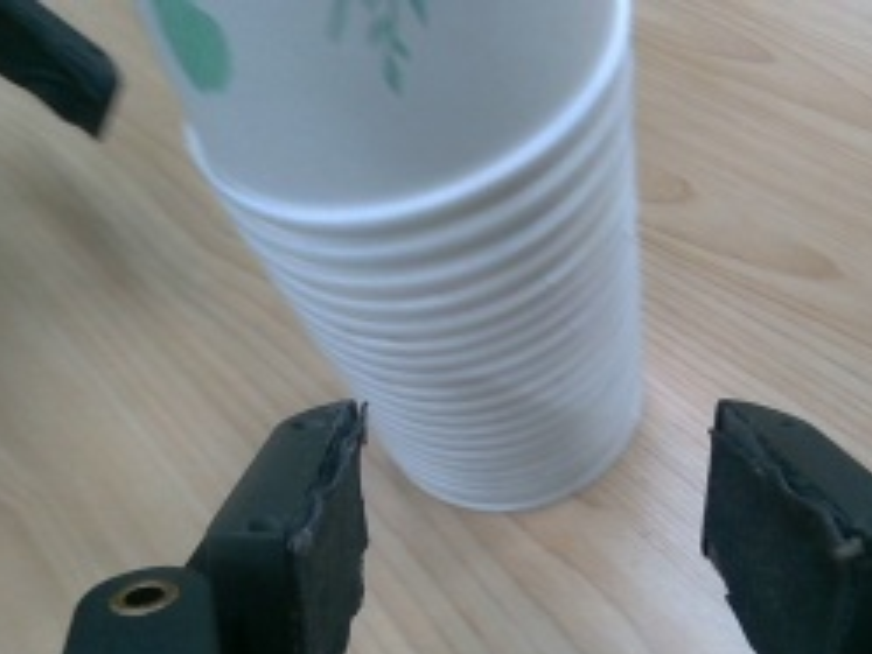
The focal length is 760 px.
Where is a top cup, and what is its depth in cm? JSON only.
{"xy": [369, 106], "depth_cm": 9.3}
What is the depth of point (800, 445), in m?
0.086
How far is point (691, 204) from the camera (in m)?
0.231
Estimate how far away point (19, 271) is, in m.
0.279
